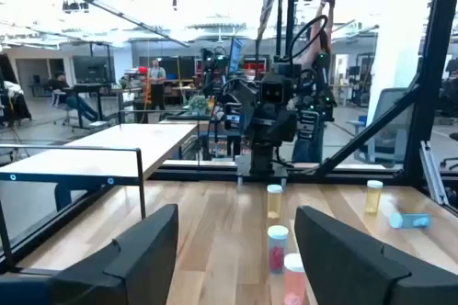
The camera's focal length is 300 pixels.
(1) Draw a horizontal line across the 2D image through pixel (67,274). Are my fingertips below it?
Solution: no
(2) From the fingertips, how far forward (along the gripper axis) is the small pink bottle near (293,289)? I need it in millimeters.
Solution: 173
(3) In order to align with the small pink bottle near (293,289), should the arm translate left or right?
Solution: right
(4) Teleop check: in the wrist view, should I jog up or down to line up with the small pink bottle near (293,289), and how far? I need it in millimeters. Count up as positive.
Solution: -190
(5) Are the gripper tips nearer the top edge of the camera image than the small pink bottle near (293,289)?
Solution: yes
